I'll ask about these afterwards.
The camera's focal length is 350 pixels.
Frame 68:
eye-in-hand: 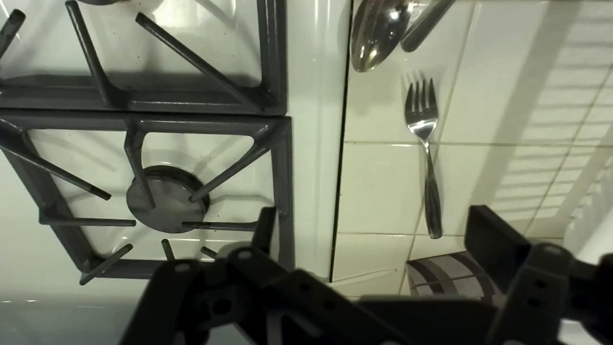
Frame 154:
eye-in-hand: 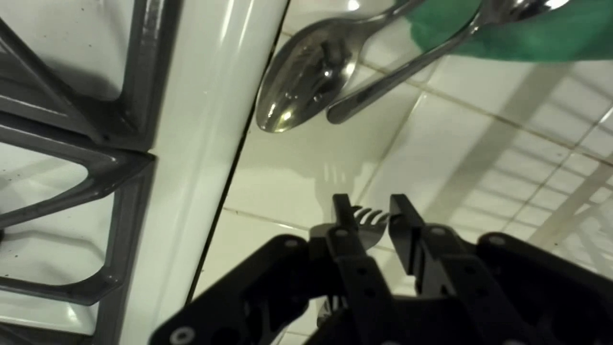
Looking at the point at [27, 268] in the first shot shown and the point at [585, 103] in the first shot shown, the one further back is the point at [27, 268] in the first shot shown.
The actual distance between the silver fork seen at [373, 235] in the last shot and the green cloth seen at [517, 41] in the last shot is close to 4.5 inches.
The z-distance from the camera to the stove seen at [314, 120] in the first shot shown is 11.6 inches.
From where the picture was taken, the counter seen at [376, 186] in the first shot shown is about 13.0 inches away.
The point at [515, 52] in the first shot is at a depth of 9.8 inches.
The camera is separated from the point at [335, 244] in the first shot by 15.4 inches.
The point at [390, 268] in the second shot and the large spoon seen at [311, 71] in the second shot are 6.6 inches apart.
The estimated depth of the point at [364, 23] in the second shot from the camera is 6.1 inches.
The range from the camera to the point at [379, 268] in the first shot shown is 15.9 inches.
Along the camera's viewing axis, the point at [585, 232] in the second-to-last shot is 13.0 inches out.
